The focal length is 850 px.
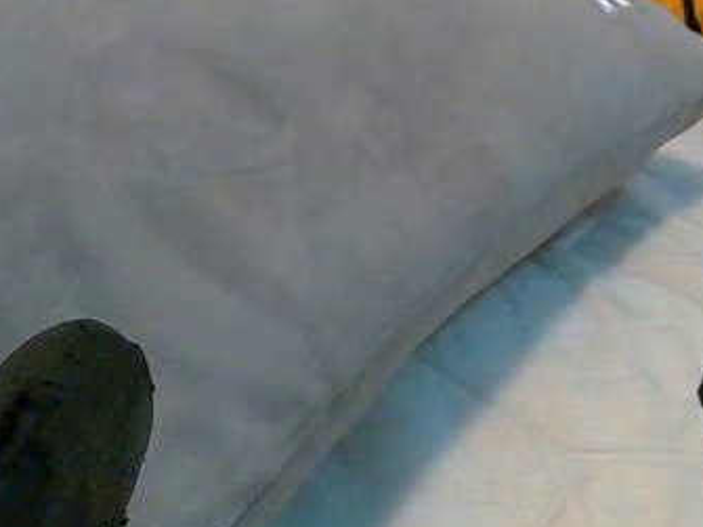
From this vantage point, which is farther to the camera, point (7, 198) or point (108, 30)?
point (108, 30)

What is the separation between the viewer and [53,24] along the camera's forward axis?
9.66 inches

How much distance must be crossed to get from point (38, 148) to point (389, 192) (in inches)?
3.74

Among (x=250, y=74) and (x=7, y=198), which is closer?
(x=7, y=198)

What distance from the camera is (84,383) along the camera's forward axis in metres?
0.084

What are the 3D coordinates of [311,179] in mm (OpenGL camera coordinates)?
(-11, 22, -232)

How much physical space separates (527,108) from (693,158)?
0.634 ft

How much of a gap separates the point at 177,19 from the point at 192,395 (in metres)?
0.115

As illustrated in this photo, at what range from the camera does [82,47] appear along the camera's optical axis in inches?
9.23

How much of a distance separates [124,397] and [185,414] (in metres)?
0.100

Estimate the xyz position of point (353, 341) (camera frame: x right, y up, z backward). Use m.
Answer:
(0.001, -0.021, -0.232)

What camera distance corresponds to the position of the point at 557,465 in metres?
0.300

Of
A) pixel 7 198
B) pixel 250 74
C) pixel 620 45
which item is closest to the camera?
pixel 7 198

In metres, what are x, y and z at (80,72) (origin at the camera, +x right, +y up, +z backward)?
(-0.071, 0.050, -0.226)

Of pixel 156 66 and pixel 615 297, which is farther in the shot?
pixel 615 297

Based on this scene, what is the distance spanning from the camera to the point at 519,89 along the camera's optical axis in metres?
0.292

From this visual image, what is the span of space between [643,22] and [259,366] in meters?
0.241

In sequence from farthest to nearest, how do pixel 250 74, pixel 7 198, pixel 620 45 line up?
pixel 620 45
pixel 250 74
pixel 7 198

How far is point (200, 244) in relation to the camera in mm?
206

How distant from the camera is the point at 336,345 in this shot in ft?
0.743

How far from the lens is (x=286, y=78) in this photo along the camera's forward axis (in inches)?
9.64

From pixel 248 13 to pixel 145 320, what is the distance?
0.361 ft

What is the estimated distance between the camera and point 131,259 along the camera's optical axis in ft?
0.646
